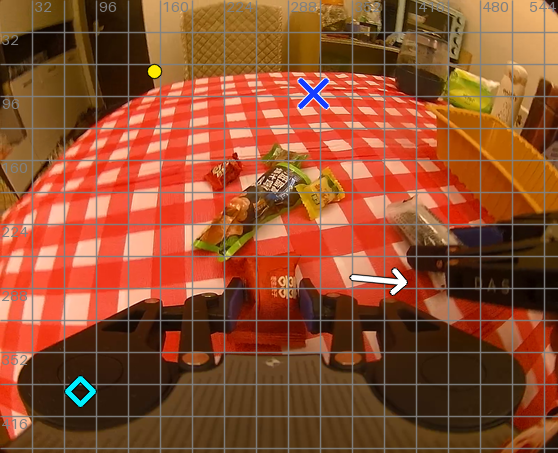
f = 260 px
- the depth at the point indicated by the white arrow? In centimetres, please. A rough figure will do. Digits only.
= 17
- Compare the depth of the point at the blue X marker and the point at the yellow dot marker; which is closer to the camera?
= point at the blue X marker
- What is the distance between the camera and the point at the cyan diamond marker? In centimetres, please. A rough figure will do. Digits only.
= 4
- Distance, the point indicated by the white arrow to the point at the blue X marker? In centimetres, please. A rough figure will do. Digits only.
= 37
